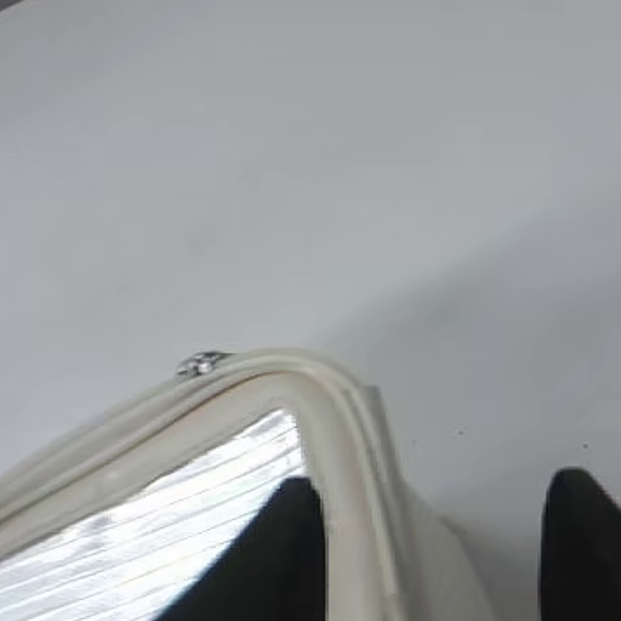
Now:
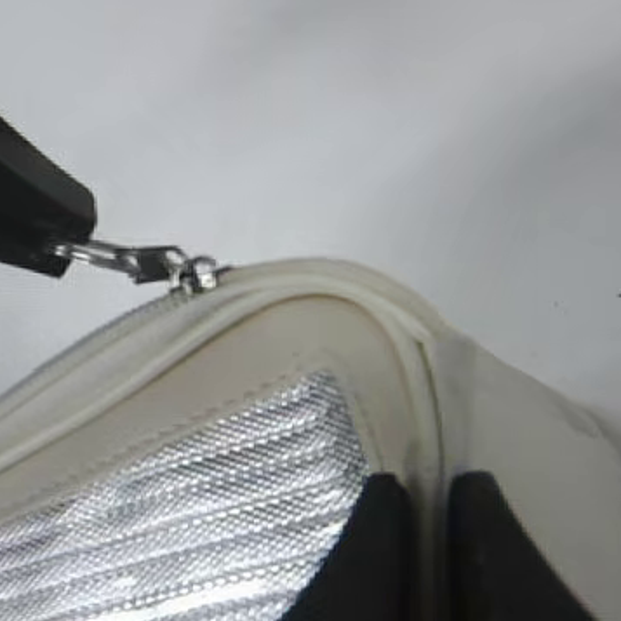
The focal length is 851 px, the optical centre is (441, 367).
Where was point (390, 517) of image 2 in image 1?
on the gripper
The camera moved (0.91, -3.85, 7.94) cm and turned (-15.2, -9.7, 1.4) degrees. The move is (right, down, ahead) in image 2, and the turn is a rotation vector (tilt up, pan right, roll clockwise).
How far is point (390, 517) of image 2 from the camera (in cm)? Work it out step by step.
In image 1: it moves with the camera, so can't triangulate
Estimated depth ≈ 10.2 cm
